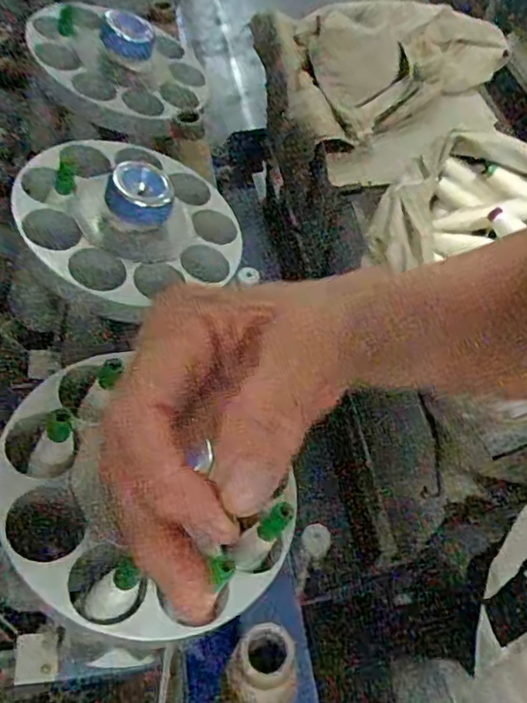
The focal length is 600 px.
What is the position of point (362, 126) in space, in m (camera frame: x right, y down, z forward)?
(0.189, -0.429, 1.142)

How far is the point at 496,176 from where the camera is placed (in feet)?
3.03

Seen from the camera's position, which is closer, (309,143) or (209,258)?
(209,258)

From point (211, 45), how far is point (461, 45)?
3.593 feet

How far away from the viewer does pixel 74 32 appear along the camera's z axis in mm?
741

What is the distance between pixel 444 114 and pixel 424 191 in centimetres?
46.8

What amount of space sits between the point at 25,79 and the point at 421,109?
803mm

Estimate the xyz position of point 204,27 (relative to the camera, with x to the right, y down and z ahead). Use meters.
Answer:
(-0.201, -1.097, 2.035)

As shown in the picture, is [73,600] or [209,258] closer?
[73,600]

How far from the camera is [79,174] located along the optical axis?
0.64 metres

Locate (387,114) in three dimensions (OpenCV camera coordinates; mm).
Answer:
(246, -468, 1182)

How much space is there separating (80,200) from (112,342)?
0.511 ft

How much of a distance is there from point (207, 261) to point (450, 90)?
880 mm

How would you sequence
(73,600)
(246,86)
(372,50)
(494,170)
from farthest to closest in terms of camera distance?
(246,86) > (372,50) > (494,170) > (73,600)

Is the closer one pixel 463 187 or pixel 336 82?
pixel 463 187

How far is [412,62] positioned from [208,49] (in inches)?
43.41

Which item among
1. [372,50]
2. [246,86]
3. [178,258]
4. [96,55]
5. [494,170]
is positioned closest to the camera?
[178,258]

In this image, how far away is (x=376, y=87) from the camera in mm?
1154

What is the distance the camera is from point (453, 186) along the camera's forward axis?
0.94 meters

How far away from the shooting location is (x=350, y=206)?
1114 millimetres

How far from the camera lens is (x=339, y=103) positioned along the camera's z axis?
115.0 cm

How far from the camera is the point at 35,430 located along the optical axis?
0.47 metres

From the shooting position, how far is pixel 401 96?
1200 millimetres
